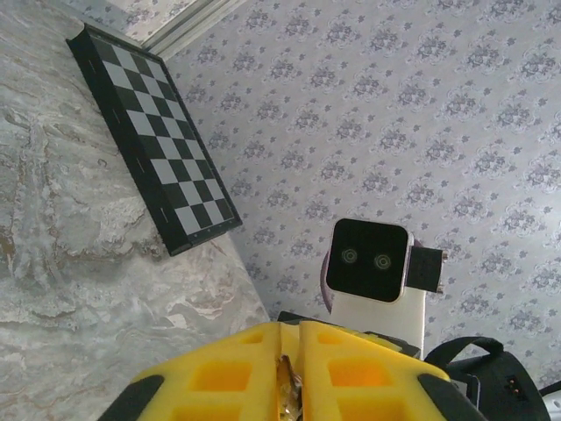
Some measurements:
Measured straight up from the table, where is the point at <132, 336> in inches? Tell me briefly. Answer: It's 0.0 inches up.
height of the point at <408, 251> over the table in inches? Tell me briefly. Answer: Its height is 12.4 inches.
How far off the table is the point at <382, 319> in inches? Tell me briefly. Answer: It's 11.3 inches up.
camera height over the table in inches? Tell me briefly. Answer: The camera is at 12.8 inches.
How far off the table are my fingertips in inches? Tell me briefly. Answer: I'd estimate 11.1 inches.
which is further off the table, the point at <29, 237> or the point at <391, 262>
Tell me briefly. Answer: The point at <391, 262> is higher.
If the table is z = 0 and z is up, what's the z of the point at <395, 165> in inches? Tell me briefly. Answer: It's 13.3 inches up.
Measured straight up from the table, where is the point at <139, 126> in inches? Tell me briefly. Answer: It's 1.6 inches up.
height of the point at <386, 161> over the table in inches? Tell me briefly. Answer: It's 12.8 inches up.
